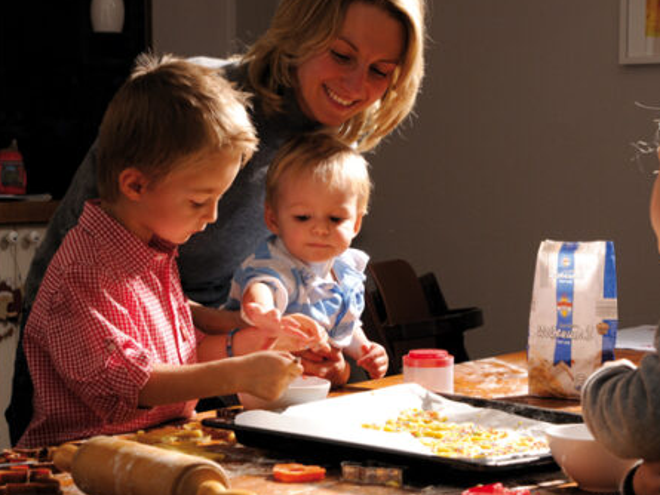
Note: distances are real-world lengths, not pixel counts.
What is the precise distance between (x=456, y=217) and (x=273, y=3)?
4.17 feet

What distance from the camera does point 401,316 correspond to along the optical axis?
2.64 m

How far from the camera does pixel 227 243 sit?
78.2 inches

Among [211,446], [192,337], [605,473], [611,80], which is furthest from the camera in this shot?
[611,80]

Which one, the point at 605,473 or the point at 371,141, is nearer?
the point at 605,473

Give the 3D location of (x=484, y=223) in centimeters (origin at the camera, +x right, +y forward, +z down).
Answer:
(60, 420, -10)

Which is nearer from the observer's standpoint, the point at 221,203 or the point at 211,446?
the point at 211,446

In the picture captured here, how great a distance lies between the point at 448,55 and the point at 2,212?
180 centimetres

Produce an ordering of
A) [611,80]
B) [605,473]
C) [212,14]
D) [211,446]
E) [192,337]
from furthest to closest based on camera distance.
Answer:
[212,14], [611,80], [192,337], [211,446], [605,473]

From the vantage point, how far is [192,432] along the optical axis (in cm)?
145

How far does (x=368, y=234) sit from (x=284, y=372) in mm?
3168

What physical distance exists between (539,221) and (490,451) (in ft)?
9.35

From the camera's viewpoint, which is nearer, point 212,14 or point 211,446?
point 211,446

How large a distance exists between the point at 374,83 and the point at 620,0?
209cm

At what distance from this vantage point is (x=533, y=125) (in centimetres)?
405

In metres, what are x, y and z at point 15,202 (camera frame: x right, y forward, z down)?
(-1.05, 3.68, -0.15)

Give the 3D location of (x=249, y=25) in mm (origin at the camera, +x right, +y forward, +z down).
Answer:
(-336, 4582, -931)

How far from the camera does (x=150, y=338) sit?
164 cm

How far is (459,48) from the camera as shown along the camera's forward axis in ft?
13.9

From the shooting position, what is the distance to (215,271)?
6.64ft

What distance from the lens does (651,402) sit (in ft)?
3.34

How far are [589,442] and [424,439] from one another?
248mm

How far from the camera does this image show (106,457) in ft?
3.68
